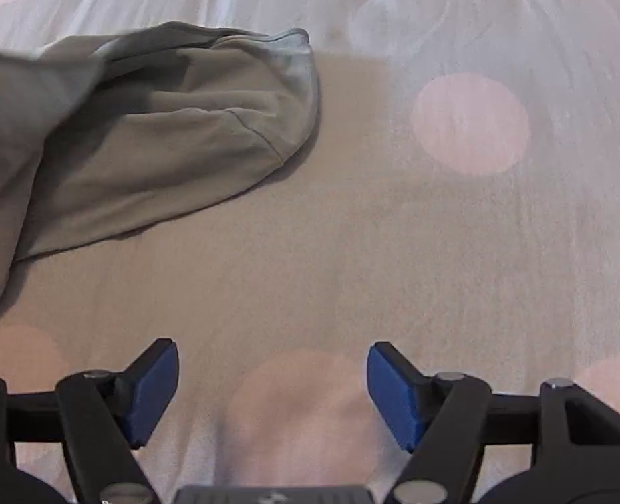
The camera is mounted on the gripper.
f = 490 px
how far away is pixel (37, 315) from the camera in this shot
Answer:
0.229 metres
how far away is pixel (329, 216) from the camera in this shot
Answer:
0.246 metres
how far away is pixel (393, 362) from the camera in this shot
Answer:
0.117 metres
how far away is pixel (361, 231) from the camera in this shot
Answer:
0.242 metres
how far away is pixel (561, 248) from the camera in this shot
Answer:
0.235 metres
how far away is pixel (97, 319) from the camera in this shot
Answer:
0.228 metres
